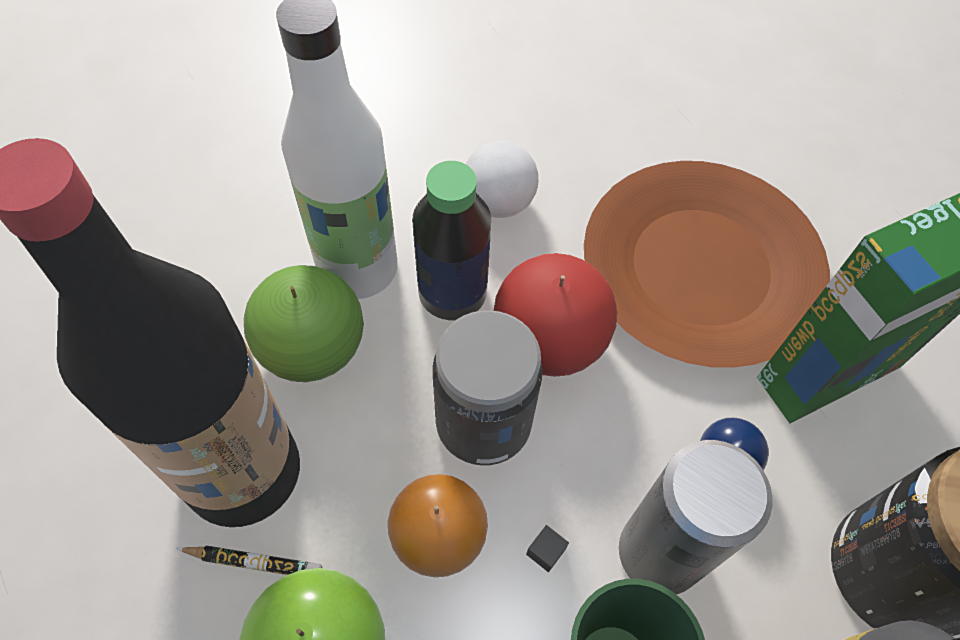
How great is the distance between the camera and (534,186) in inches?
23.63

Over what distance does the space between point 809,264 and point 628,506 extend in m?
0.230

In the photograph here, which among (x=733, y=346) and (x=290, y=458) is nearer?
(x=290, y=458)

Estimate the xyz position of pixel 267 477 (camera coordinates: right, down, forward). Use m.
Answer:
(-0.123, 0.091, 0.474)

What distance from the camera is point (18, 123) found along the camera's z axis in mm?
665

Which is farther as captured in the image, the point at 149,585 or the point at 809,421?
the point at 809,421

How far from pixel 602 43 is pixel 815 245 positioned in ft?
0.863

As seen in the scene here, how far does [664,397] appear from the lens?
1.842 ft

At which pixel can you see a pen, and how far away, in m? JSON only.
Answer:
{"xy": [248, 560], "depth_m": 0.494}

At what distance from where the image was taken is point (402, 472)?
0.532 m

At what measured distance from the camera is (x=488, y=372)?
454 millimetres

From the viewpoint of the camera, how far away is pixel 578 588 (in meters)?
0.499

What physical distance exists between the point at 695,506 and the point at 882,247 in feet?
0.534

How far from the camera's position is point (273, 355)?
0.512 meters

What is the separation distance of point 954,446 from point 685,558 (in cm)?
25.6

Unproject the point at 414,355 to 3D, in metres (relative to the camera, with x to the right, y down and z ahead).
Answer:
(-0.046, 0.025, 0.573)

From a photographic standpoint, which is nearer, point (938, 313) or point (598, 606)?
point (598, 606)

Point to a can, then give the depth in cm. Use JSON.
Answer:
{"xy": [696, 515], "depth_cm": 38.7}

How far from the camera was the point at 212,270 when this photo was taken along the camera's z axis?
60.2 cm
